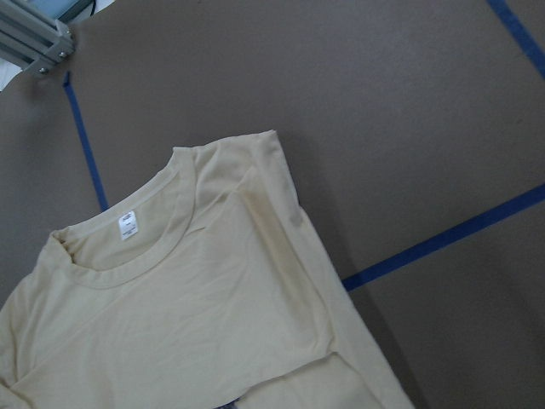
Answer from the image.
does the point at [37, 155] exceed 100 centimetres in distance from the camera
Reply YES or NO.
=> NO
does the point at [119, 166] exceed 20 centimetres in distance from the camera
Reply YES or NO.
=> YES
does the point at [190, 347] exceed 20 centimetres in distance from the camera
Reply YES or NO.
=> YES
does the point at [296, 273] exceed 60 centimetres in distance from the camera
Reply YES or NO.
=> NO
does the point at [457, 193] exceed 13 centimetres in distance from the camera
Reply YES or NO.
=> YES
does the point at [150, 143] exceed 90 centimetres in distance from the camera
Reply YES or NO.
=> NO
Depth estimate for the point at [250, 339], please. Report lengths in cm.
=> 33
